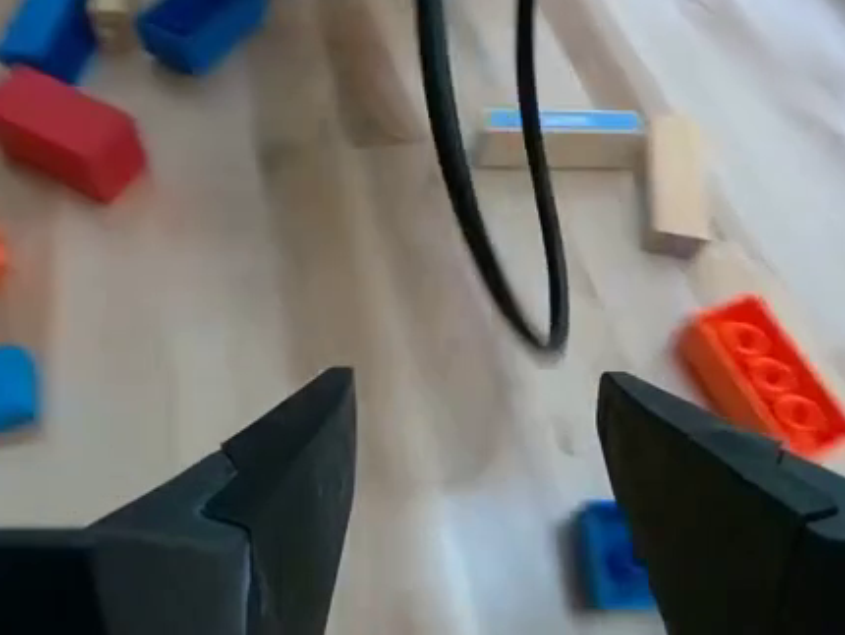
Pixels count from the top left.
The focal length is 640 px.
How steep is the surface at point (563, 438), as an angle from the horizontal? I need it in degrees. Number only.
0

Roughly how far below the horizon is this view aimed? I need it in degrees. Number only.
61

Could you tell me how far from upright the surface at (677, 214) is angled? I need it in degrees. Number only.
89

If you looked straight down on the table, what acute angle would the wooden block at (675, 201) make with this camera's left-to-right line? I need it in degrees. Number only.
81

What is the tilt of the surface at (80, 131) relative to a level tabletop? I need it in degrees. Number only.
2

